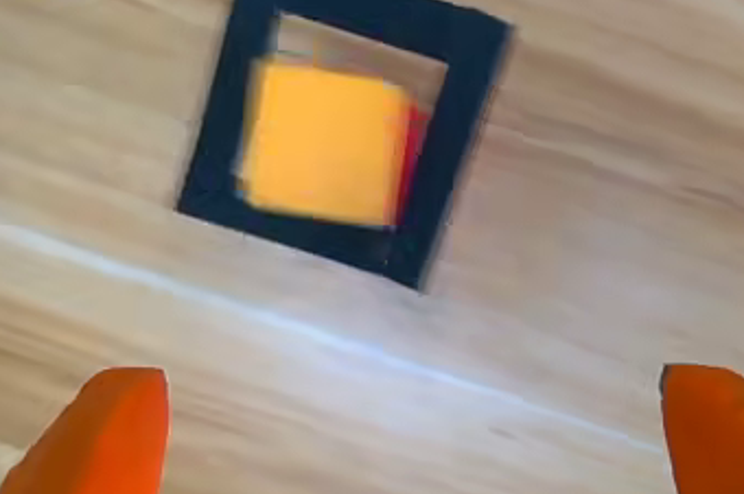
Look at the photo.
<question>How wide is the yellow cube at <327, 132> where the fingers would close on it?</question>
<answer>4.5 cm or so.</answer>
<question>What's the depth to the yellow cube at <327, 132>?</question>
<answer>About 24.1 cm.</answer>
